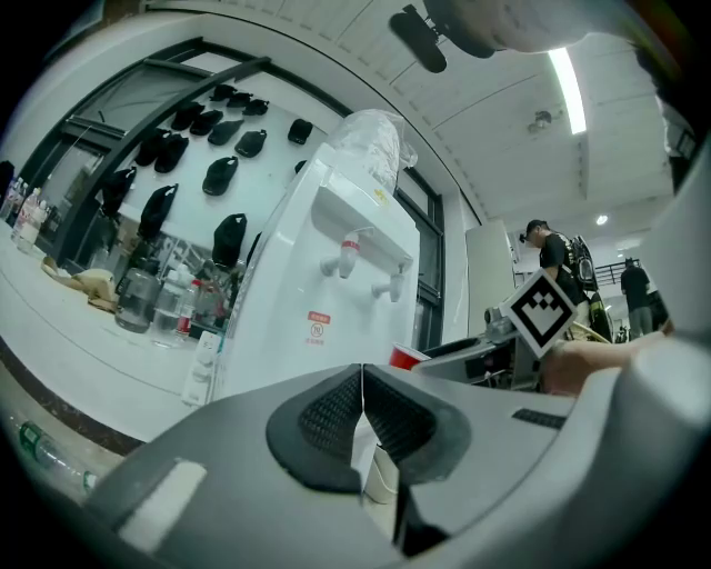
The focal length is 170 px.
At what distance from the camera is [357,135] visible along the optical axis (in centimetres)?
36.6

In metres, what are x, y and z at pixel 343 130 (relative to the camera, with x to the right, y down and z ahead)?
(-0.040, -0.423, 0.371)

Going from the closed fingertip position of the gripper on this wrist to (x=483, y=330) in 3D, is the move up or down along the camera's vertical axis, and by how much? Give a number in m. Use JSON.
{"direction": "down", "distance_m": 0.356}

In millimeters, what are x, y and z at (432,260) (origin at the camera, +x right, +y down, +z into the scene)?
(792, -236, 1691)

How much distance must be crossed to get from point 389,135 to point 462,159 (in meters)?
2.15

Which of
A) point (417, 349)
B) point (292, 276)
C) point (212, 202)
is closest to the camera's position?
point (292, 276)

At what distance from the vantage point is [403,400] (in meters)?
0.07

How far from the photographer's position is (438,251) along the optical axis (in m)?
1.77

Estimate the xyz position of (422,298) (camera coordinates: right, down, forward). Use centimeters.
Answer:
(58.8, 14.3, 146.9)

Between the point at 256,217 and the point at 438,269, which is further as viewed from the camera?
the point at 438,269

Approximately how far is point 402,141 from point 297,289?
701 mm

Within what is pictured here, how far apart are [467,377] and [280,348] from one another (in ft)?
0.67

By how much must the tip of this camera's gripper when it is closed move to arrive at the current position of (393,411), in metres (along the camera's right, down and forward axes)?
(0.011, 0.017, -0.033)

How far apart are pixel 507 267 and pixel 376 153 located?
152.4cm

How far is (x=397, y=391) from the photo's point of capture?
76 millimetres

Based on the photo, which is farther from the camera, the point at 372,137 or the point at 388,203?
the point at 372,137

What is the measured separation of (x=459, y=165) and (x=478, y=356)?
8.819ft

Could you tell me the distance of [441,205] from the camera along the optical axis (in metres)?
2.02

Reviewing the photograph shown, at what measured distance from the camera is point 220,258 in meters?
0.60

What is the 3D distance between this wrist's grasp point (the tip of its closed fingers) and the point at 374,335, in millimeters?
182

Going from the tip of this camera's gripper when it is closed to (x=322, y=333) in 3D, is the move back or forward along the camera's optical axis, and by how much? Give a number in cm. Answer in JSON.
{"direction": "forward", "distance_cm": 10.9}

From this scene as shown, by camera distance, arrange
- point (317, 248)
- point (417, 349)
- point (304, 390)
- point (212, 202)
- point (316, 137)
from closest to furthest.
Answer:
point (304, 390) → point (317, 248) → point (212, 202) → point (316, 137) → point (417, 349)

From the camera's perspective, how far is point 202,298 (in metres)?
0.65

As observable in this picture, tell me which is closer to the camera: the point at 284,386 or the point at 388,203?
the point at 284,386

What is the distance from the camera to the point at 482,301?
1.30 metres

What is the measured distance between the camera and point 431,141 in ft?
4.99

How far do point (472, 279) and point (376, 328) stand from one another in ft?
5.14
